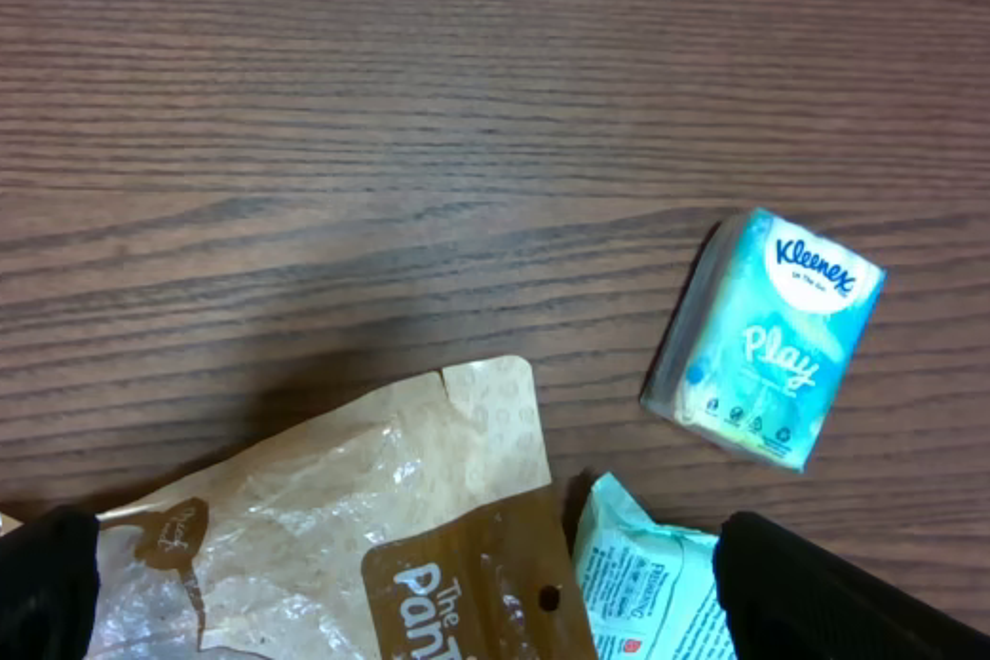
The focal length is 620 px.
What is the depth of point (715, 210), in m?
0.224
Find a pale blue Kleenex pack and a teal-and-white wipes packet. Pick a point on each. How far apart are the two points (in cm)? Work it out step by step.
Pale blue Kleenex pack: at (783, 290), depth ≈ 19.6 cm
Teal-and-white wipes packet: at (645, 562), depth ≈ 19.1 cm
Difference in the image plane ≈ 9.7 cm
Depth difference = 19.6 - 19.1 = 0.5 cm
Total distance = √(difference in the image plane² + depth difference²) = √(9.7² + 0.5²) = 9.7 cm
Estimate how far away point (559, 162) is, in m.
0.220
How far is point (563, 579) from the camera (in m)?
0.192
